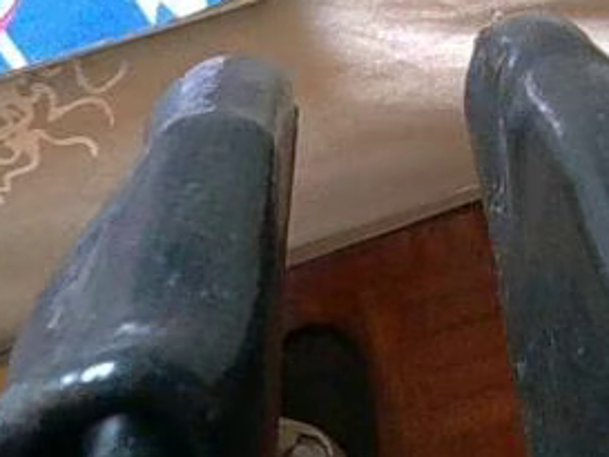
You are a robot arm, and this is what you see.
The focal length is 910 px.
### Is the point at (215, 190) at less than 20 cm from the camera? Return a boolean.
true

### Is the point at (192, 27) more in the foreground than the point at (121, 190)? Return a boolean.
false

### Estimate depth: the point at (474, 393).
68.7 cm

### Report the depth value at the point at (68, 275).
6.7 cm

### Let me check the distance from the point at (215, 190) to the point at (121, 190).
0.9 cm

### How far away from the viewer does the point at (536, 103) sit?
7.5 cm

### How far do you reckon the point at (333, 333) is from the point at (536, 103)?
60.9 cm

